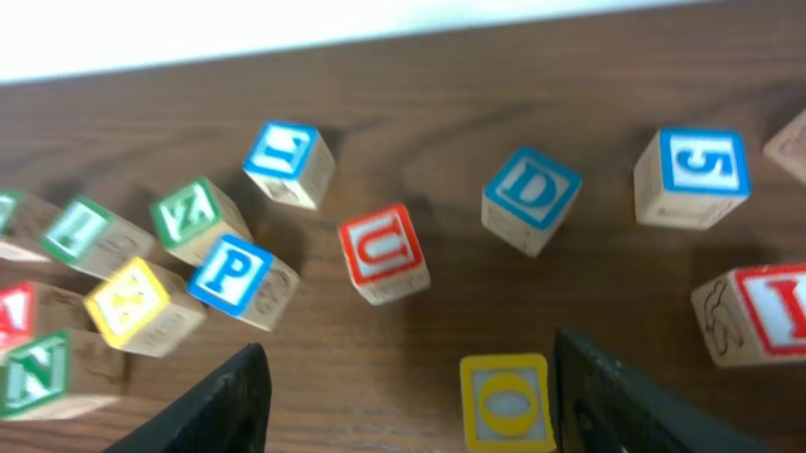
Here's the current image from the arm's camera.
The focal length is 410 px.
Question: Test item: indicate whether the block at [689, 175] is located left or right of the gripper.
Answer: right

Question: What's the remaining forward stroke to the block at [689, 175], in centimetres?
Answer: 8

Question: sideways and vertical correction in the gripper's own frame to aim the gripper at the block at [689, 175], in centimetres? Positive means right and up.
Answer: 11, 2

